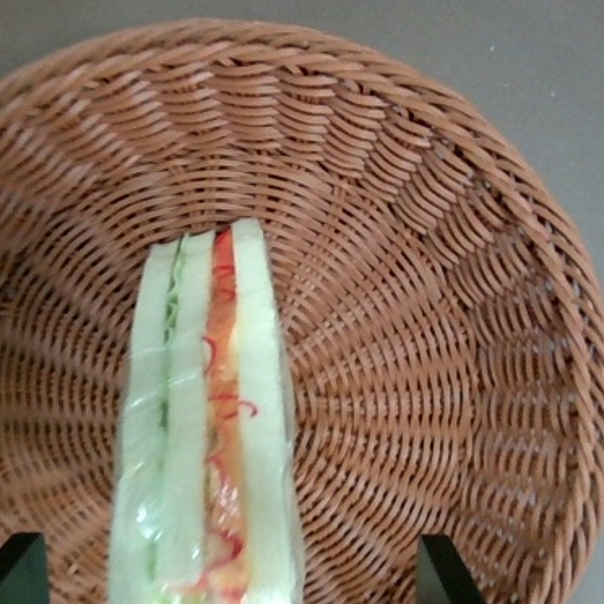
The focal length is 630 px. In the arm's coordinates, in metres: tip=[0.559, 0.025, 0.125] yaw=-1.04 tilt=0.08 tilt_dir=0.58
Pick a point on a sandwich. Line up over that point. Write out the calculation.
Sandwich: at (203, 448)
Where the gripper would land: (238, 534)
Offset right in the image: about -0.010 m
Offset up in the image: about 0.020 m
Image right, in the arm's axes = (cos(yaw), sin(yaw)) = (cos(-1.04), sin(-1.04)) = (0.506, -0.862)
Image up, in the arm's axes = (-sin(yaw), cos(yaw)) = (0.862, 0.506)
Move = offset right * image right + offset up * image up = -0.010 * (0.506, -0.862) + 0.020 * (0.862, 0.506) = (0.012, 0.019) m
Goal = tip + move = (0.559, 0.025) + (0.012, 0.019) = (0.571, 0.044) m
Length of the move = sqrt(0.012^2 + 0.019^2) = 0.022 m
Lined up before the move (within 0.02 m)? 0.022 >= 0.02, so no
